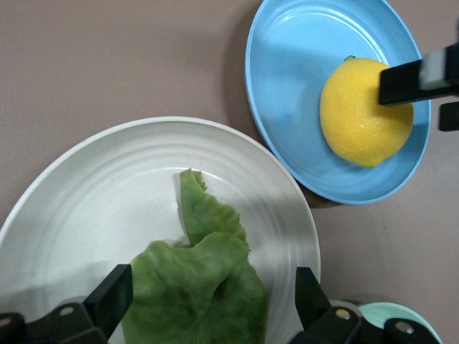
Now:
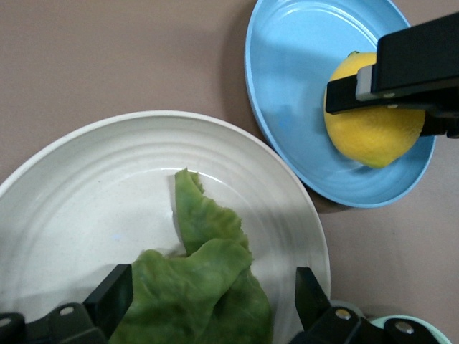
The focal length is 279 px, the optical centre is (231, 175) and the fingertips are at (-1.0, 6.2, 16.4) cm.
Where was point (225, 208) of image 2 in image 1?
[225, 205]
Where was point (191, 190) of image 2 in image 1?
[194, 188]
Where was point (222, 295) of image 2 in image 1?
[222, 281]
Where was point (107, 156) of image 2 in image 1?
[120, 157]
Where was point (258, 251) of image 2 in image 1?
[255, 242]
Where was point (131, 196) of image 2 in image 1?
[141, 192]
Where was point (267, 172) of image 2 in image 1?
[264, 171]
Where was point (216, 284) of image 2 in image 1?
[216, 272]
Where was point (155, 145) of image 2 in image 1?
[163, 146]
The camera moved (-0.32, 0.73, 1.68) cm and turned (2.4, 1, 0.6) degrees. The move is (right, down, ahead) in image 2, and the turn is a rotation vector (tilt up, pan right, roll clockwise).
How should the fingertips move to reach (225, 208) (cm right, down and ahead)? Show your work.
Match in image 1: (225, 205)
Lens distortion: small
Corrected for the turn = (225, 205) rotated by (-2.4, -1, -0.6) degrees = (220, 217)
Shift in y = 217 - 208 = 9 px, too small to triangulate
Depth ≈ 16.5 cm
Right of the camera = (x - centre x) × depth / focal length = (225 - 231) × 16.5 / 279 = -0.4 cm
Down from the camera = (y - centre y) × depth / focal length = (208 - 175) × 16.5 / 279 = 2.0 cm
Offset = (right, down, depth) - fingertips = (-0.4, 2.0, 16.5) - (-1.0, 6.2, 16.4) = (0.6, -4.2, 0.1) cm
If I closed now, would that point be between the fingertips? no
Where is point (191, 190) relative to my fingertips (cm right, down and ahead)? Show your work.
Match in image 1: (194, 188)
Lens distortion: small
Corrected for the turn = (194, 188) rotated by (-2.4, -1, -0.6) degrees = (189, 200)
Shift in y = 200 - 190 = 10 px
Pixels from centre = 200 - 175 = 25 px
Depth = (focal length × move down - pixels from centre × move ahead) / shift = (279 × 0.73 - 25 × 1.68) / 10 = (203.67 - 42) / 10 = 161.67 / 10 = 16.2 cm
Right of the camera = (x - centre x) × depth / focal length = (191 - 231) × 16.2 / 279 = -2.3 cm
Down from the camera = (y - centre y) × depth / focal length = (190 - 175) × 16.2 / 279 = 0.9 cm
Offset = (right, down, depth) - fingertips = (-2.3, 0.9, 16.2) - (-1.0, 6.2, 16.4) = (-1.3, -5.3, -0.2) cm
If I closed now, would that point be between the fingertips? no
